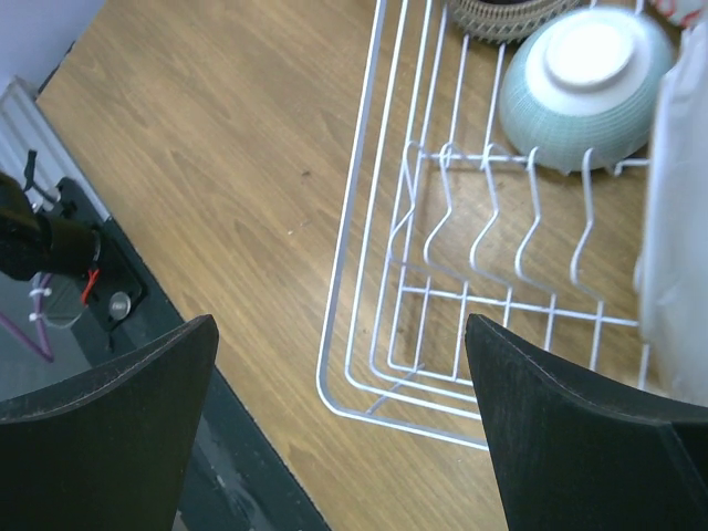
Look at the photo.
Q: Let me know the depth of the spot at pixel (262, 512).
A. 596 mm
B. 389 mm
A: B.
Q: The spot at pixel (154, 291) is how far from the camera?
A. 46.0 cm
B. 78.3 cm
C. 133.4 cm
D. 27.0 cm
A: A.
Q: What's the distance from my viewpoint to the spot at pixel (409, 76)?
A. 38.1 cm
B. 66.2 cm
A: A.
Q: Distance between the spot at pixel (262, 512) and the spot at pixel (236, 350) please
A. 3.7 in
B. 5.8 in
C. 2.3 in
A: B.
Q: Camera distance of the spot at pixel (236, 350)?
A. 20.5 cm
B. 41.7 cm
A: B.
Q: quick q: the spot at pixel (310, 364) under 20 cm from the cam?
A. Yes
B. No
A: B.
